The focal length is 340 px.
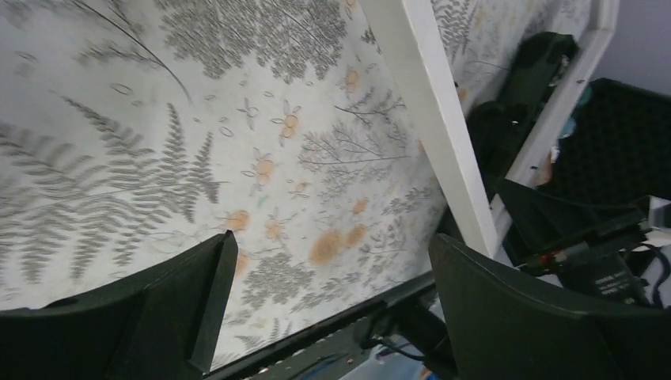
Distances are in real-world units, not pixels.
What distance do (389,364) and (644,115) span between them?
61.0cm

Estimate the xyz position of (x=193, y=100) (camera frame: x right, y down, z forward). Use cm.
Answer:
(-7.8, -5.1, 18.5)

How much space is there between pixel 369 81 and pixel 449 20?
10.8 cm

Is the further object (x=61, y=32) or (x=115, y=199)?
(x=115, y=199)

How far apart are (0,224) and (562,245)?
0.391 m

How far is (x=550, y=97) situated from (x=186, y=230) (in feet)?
1.377

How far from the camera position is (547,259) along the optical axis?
314mm

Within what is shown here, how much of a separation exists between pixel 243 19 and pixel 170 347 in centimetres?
16.5

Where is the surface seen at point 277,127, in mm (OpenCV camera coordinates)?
(-41, -45, 231)

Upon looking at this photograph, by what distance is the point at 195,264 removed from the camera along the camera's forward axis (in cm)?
10.5

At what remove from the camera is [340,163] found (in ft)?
0.963

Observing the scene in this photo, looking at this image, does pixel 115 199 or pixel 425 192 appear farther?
pixel 425 192

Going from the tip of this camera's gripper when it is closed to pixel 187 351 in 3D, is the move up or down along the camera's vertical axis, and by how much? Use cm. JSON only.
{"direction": "down", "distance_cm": 2.8}

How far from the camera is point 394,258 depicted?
0.462 meters

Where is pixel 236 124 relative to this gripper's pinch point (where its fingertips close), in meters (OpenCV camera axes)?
(-0.060, -0.061, 0.059)

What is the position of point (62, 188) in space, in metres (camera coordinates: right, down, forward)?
(-0.131, -0.002, 0.161)

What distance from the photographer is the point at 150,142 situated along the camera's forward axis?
0.179 meters

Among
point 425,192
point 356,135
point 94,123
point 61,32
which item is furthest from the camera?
point 425,192

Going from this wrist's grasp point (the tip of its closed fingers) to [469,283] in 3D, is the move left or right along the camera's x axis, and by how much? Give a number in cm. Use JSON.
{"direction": "right", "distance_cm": 4.3}

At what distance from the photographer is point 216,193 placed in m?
0.221

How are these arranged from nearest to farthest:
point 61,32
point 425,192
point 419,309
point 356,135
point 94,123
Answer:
point 61,32 < point 94,123 < point 356,135 < point 425,192 < point 419,309

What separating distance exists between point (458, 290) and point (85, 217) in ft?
0.595

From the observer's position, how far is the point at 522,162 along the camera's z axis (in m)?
0.375

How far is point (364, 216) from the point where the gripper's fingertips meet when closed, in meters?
0.212

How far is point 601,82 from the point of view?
54.8 centimetres

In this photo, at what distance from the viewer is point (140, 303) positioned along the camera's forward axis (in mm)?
76

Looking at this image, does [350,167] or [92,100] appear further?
[350,167]
